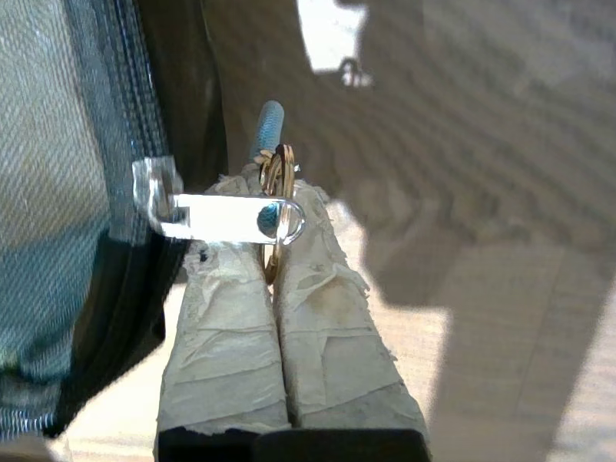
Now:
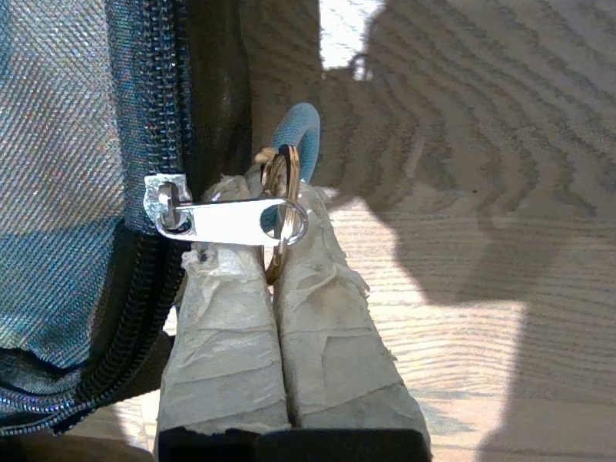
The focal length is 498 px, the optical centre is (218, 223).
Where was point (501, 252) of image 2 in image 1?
[420, 263]
